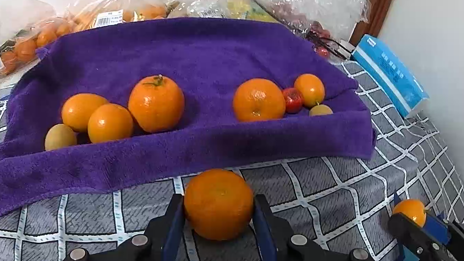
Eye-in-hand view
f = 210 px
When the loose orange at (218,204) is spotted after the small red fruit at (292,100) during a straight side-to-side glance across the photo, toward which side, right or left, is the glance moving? left
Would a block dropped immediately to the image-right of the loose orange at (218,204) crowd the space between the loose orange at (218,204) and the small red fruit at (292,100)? yes
